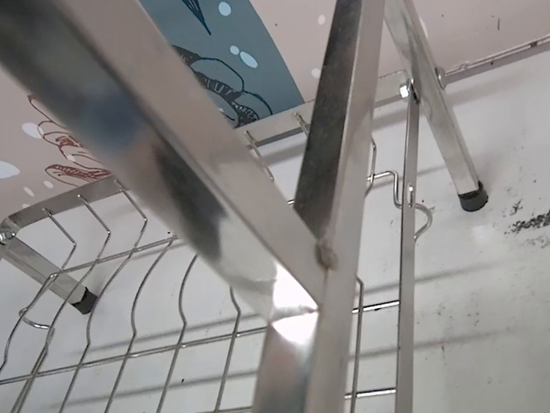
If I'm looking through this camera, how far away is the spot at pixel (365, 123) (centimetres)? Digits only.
13.0
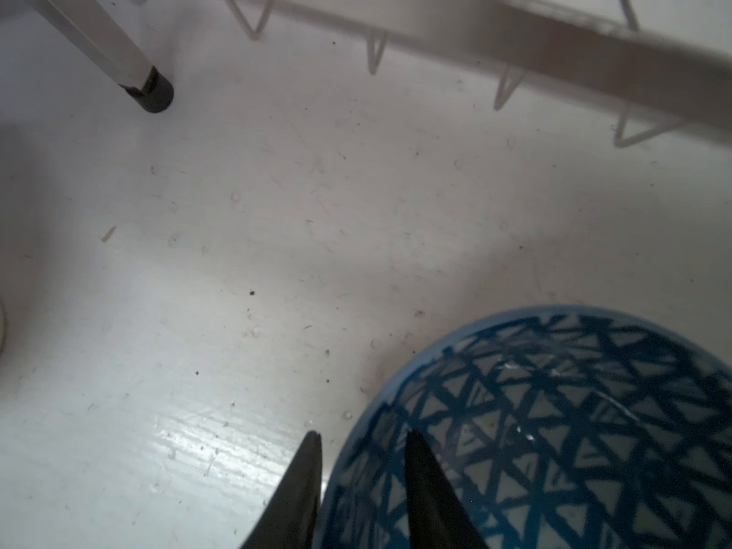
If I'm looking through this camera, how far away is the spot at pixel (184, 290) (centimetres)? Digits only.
12.9
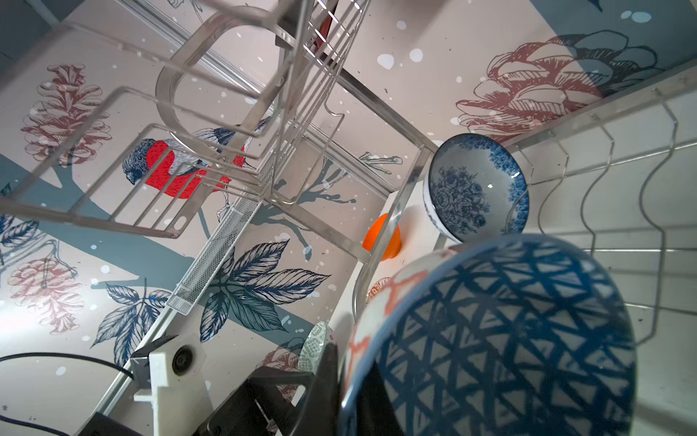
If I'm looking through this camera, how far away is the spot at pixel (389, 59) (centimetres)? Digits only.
45.4
